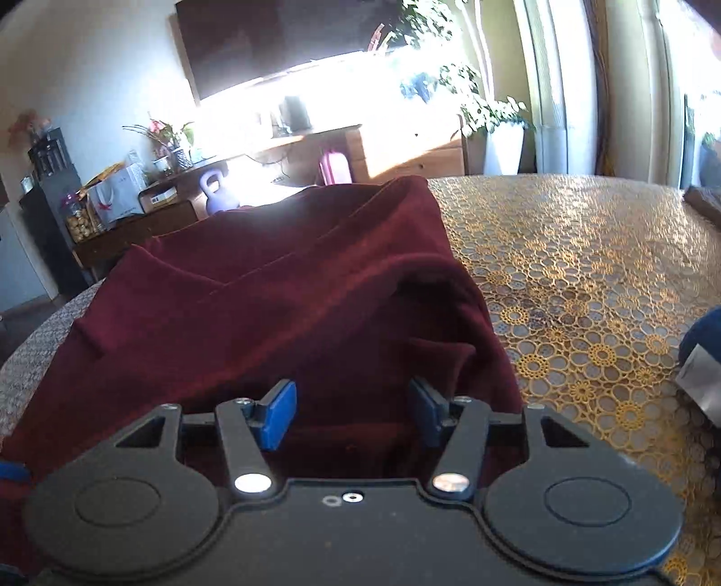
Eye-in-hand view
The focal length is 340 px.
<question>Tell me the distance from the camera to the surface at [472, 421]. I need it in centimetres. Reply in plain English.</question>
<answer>Somewhere near 7.9 centimetres.</answer>
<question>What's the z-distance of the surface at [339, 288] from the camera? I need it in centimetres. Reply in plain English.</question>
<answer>18.6 centimetres, roughly.</answer>
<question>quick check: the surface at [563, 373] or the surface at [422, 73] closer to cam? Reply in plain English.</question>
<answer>The surface at [563, 373].</answer>
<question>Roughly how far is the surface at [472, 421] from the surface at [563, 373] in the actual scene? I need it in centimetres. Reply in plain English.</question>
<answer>Somewhere around 11.6 centimetres.</answer>
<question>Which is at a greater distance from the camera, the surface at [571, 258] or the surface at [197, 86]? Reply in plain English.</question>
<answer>The surface at [197, 86] is farther.</answer>
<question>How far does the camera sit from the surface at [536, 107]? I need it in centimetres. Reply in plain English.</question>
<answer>Its depth is about 118.4 centimetres.</answer>
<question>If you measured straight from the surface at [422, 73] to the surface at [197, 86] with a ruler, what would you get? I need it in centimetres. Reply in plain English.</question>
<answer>About 120.4 centimetres, straight-line.</answer>
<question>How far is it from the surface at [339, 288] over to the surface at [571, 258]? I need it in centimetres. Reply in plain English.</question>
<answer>That's roughly 20.2 centimetres.</answer>
